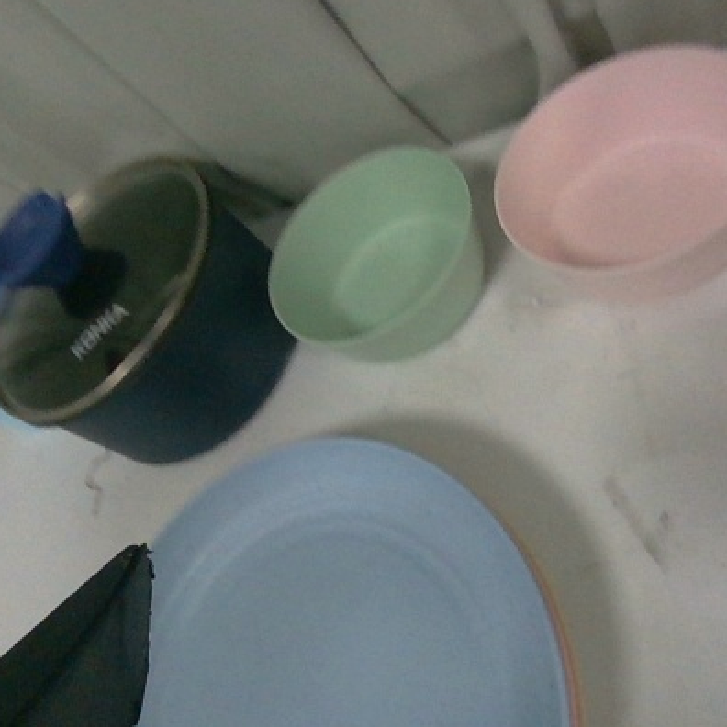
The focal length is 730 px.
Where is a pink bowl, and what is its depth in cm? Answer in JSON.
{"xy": [630, 182], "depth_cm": 35.3}
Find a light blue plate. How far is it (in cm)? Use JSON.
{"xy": [357, 659], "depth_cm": 32.0}
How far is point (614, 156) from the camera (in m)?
0.361
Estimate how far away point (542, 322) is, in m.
0.348
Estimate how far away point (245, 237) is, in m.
0.409
